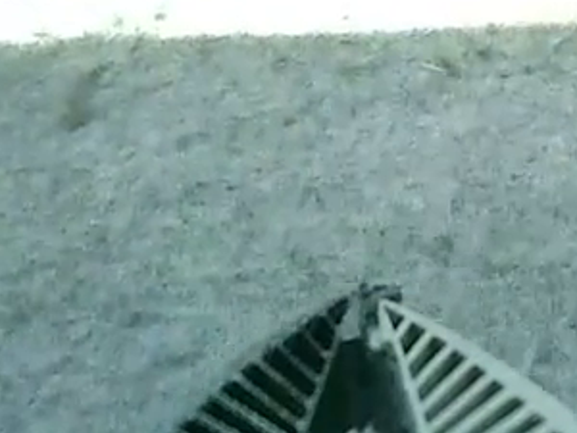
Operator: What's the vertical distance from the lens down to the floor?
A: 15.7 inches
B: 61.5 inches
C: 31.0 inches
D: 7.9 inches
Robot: D
